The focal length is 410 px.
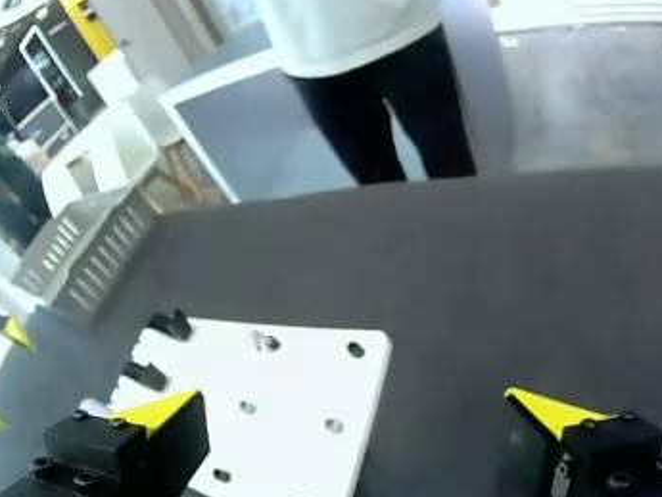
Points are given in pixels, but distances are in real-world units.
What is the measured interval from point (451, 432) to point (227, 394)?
19.2 cm

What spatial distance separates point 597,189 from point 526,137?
4.438ft

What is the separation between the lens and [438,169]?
36.52 inches

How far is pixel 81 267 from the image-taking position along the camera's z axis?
20.19 inches

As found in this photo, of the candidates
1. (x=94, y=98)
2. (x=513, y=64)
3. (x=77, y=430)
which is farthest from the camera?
(x=94, y=98)

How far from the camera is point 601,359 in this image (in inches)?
8.29

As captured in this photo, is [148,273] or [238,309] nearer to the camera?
[238,309]

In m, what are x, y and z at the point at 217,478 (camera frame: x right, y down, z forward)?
(-0.091, 0.176, 0.269)

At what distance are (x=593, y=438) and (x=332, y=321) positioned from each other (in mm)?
283

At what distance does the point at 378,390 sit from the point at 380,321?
6.1 centimetres

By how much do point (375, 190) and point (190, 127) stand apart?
136.5 centimetres

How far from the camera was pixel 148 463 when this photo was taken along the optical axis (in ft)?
0.23

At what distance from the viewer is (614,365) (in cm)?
20.3

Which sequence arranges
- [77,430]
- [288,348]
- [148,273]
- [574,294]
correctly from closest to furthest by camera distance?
[77,430] → [574,294] → [288,348] → [148,273]

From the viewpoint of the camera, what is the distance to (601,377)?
204mm

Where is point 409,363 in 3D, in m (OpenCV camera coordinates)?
(0.056, 0.083, 0.281)

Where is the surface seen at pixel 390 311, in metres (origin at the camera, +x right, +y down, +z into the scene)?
(0.047, 0.051, 0.320)

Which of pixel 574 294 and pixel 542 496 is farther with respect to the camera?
pixel 574 294

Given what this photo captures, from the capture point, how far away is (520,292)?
0.28 meters

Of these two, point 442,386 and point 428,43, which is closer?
point 442,386

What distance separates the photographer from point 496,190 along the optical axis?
358mm

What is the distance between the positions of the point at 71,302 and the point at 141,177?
61.85 inches

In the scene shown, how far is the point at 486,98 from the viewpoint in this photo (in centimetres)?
123.7
